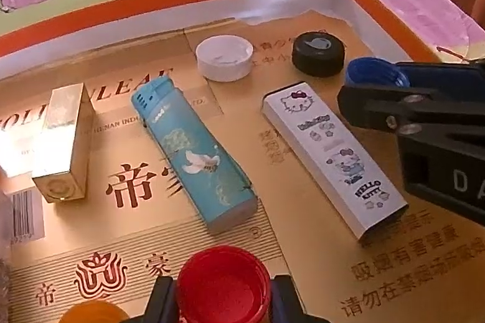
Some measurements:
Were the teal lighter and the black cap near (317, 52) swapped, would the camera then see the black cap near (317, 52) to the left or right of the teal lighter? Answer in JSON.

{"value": "left"}

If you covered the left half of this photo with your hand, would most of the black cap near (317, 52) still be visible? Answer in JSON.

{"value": "yes"}

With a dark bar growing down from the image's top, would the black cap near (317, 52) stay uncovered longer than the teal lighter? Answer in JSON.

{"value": "no"}

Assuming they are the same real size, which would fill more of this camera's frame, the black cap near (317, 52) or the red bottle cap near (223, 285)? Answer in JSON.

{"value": "the red bottle cap"}

